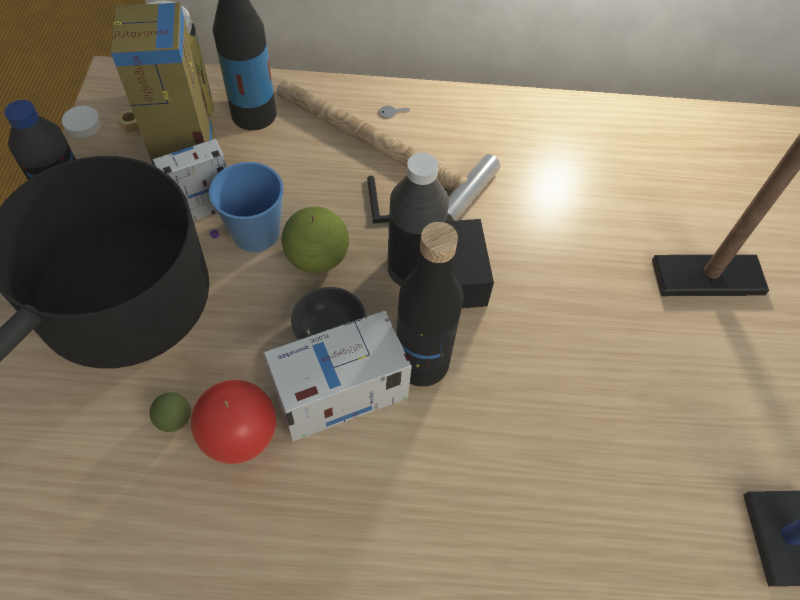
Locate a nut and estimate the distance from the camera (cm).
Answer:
(125, 118), 95.8 cm

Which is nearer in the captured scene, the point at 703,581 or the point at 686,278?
the point at 703,581

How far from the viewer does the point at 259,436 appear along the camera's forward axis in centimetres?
68.9

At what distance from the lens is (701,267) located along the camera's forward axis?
2.814 ft

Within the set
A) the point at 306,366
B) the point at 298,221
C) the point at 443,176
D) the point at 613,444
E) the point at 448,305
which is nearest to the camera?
the point at 448,305

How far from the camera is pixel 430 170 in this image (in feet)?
2.307

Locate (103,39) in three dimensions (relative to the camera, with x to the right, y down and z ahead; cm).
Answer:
(-90.2, -79.3, 222.4)

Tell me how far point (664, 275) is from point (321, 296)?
0.397m

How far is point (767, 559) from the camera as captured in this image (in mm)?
689

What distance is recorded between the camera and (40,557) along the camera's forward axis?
2.226 ft

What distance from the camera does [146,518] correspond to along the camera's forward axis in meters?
0.700

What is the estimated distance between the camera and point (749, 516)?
72.0 centimetres

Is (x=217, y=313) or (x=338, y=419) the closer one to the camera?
(x=338, y=419)

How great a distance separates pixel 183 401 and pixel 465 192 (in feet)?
1.340

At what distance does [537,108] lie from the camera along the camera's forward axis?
1.004 meters

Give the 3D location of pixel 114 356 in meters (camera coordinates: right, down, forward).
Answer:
(-0.296, 0.059, 0.757)

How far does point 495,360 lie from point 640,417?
0.535 feet

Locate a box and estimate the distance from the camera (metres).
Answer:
(160, 77), 0.783 metres

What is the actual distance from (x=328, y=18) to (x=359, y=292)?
0.617 meters
